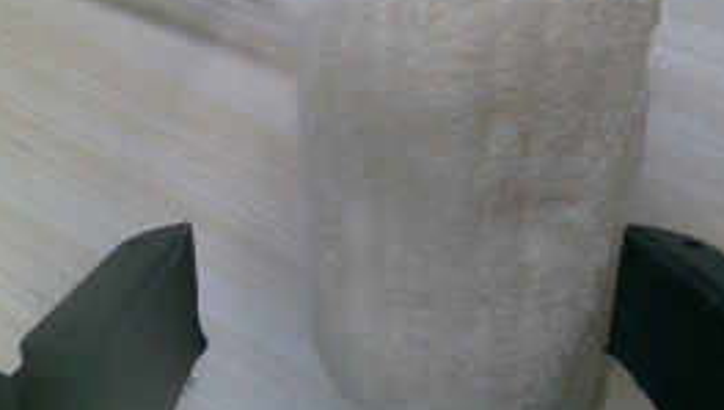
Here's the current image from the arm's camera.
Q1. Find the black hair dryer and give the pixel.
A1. not in the image

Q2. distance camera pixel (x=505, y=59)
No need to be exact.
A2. approximately 0.10 m

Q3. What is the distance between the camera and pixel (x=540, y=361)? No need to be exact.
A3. approximately 0.10 m

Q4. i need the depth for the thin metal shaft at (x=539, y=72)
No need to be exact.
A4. not in frame

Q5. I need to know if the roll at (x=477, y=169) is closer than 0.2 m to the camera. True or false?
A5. true

